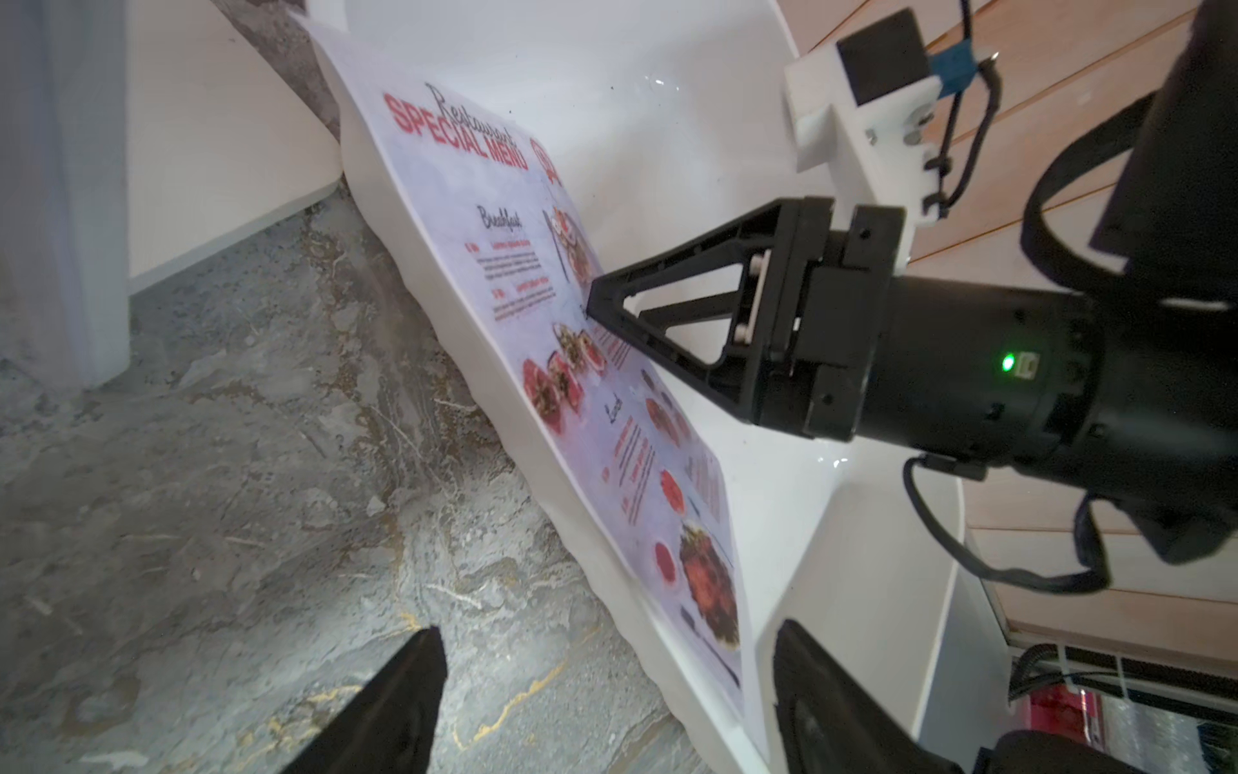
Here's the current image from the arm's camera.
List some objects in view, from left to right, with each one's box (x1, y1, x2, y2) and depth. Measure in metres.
1. white board: [128, 0, 342, 293], 0.137 m
2. restaurant menu: [301, 19, 742, 714], 0.135 m

